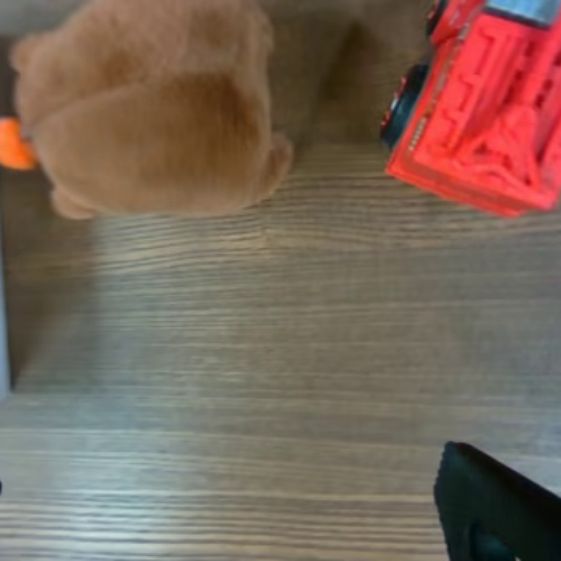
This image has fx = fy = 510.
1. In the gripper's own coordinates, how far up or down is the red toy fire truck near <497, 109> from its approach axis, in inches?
You'd move 2.2in up.
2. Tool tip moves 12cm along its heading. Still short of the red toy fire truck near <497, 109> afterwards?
No.
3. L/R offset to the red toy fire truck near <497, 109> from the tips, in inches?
Best guess: 3.3in right.
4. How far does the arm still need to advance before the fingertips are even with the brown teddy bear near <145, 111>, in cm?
Around 9.2cm to go.
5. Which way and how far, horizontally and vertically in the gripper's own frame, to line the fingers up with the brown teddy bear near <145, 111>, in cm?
Go 2.2cm left and 5.3cm up.
